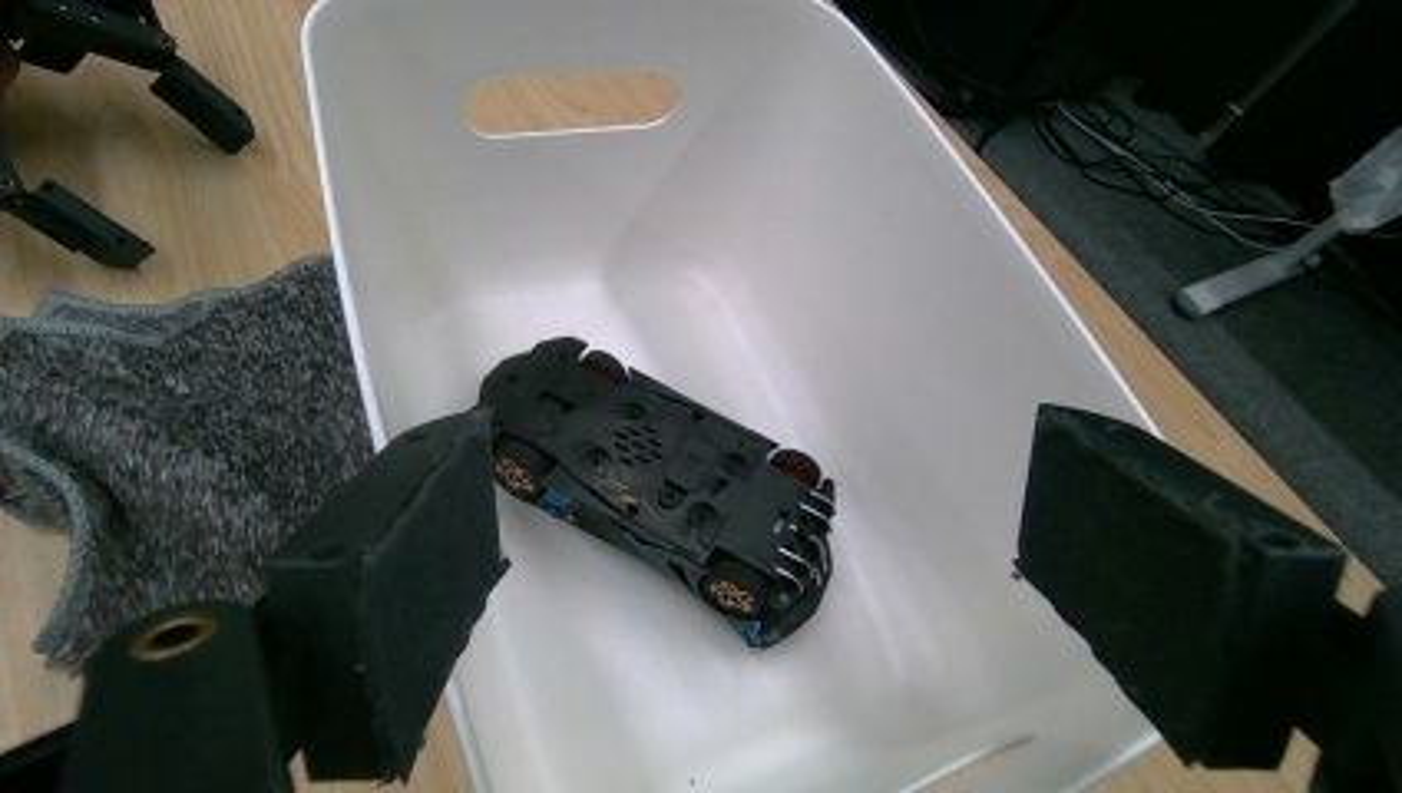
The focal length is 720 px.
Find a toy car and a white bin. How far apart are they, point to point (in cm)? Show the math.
Toy car: at (616, 454), depth ≈ 26.8 cm
White bin: at (765, 239), depth ≈ 33.6 cm
Gap in the image plane ≈ 11.3 cm
Depth gap = 33.6 - 26.8 = 6.8 cm
Distance = √(gap in the image plane² + depth gap²) = √(11.3² + 6.8²) = 13.2 cm
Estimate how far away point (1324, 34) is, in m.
1.751
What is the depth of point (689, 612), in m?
0.284
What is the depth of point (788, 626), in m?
0.260
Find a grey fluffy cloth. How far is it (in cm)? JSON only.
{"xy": [183, 414], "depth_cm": 23.2}
